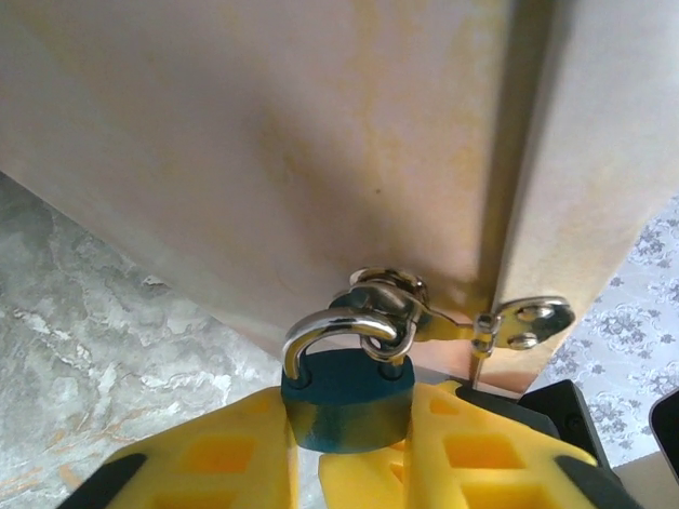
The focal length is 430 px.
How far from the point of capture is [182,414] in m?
0.169

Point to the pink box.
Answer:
(262, 156)

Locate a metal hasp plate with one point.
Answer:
(520, 323)

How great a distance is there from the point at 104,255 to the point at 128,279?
12mm

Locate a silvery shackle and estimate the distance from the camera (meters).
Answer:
[327, 329], 0.074 meters

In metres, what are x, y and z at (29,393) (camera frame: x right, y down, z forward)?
(-0.084, 0.038, 0.114)

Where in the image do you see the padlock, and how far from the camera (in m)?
[349, 409], 0.079 m

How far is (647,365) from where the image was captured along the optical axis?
0.523 m

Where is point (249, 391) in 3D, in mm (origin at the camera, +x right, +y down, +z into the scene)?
(-45, 68, 210)

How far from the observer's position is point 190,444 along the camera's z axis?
6.8 cm

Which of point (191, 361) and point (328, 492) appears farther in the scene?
point (191, 361)

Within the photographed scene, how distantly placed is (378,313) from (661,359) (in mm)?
603

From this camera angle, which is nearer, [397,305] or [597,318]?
[397,305]

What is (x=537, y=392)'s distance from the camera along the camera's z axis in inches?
6.16

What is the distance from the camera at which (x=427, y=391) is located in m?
0.086

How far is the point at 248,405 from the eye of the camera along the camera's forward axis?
81mm

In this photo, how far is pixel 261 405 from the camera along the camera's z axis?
0.266ft

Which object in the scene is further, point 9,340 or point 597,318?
point 597,318

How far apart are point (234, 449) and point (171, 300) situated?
95 mm

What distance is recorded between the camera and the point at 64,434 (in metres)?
0.125
